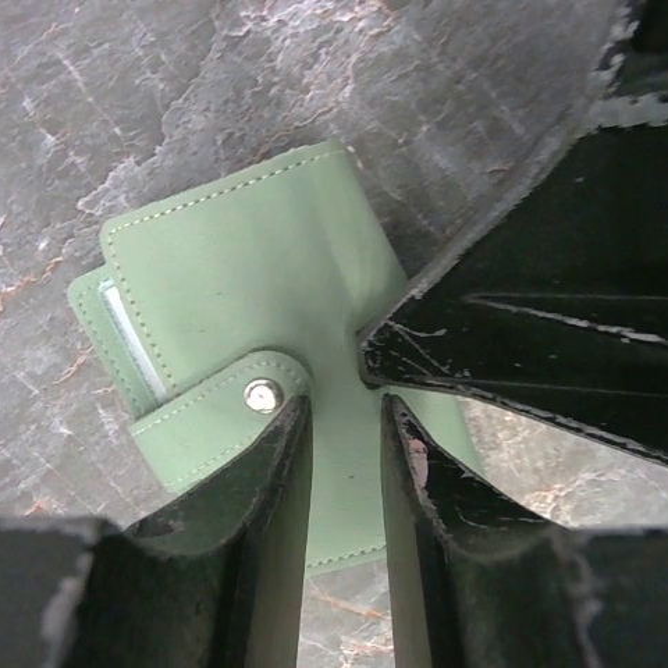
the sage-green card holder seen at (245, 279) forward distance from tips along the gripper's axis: 2.1 centimetres
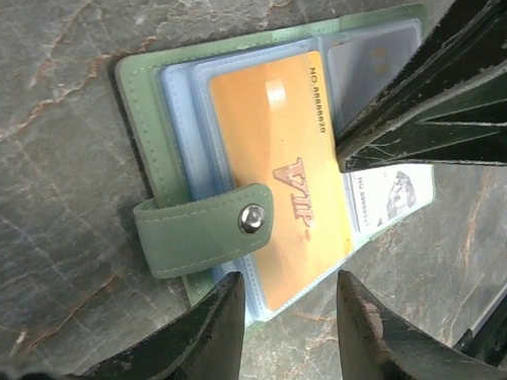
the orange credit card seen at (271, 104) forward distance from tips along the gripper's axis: 4.8 centimetres
